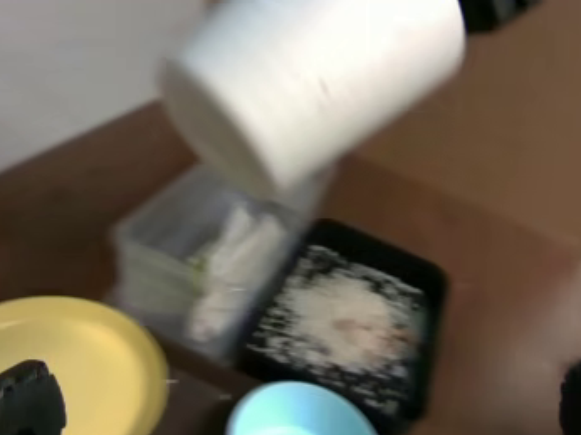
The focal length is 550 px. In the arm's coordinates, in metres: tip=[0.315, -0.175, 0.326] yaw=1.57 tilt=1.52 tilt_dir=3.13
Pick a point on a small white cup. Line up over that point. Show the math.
Small white cup: at (328, 41)
Where the gripper would land: below the image
Error right in the image: about -0.003 m
Error up in the image: about 0.100 m
Image right, in the arm's axes = (cos(yaw), sin(yaw)) = (cos(1.57), sin(1.57)) = (0.001, 1.000)
Image up, in the arm's axes = (-sin(yaw), cos(yaw)) = (-1.000, 0.001)
Move = error right * image right + error up * image up = -0.003 * (0.001, 1.000) + 0.100 * (-1.000, 0.001) = (-0.100, -0.003) m
Target = tip + move = (0.315, -0.175) + (-0.100, -0.003) = (0.215, -0.178) m
Distance to move = sqrt((-0.100)^2 + (-0.003)^2) = 0.100 m
Lined up already (within 0.02 m)? 0.100 >= 0.02, so no
